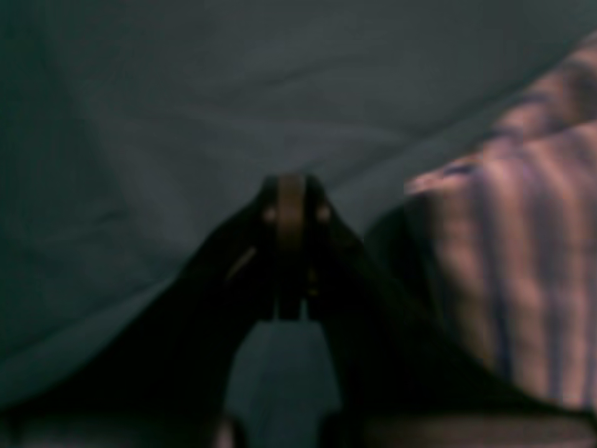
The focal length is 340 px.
(1) Tell me the distance between the camera and the spot at pixel (317, 160). Measure in mm. Leave out the unit.
Solution: 164
(2) Tell me the distance between the camera and the spot at pixel (82, 247). Measure in mm. Leave out the unit.
Solution: 169
(3) Tell me the distance between the camera and the spot at pixel (129, 273). Measure in mm. Leave out the unit.
Solution: 169
(4) Tell me the distance between the camera and the spot at pixel (385, 254). Measure in mm. Leave out the unit.
Solution: 165
(5) Tell me the distance between the camera and the spot at pixel (82, 189). Measure in mm. Leave out the unit.
Solution: 168
